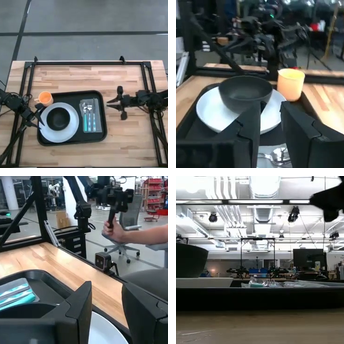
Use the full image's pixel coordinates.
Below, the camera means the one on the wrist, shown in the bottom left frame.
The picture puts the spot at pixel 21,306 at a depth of 31 cm.
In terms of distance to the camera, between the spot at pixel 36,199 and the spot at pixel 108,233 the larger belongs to the spot at pixel 36,199.
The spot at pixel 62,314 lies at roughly 6 cm from the camera.
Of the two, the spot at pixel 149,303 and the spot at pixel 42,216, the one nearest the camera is the spot at pixel 149,303.
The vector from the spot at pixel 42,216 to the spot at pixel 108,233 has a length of 40 cm.
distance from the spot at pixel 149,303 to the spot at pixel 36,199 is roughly 81 cm
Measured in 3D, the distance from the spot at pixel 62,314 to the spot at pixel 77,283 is 38 cm.
